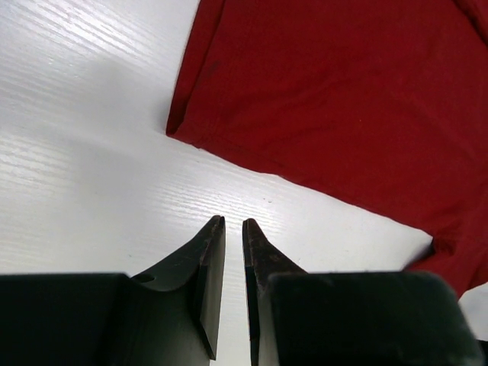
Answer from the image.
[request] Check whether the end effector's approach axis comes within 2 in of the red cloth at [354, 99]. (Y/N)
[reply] N
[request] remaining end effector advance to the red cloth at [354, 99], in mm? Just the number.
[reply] 150
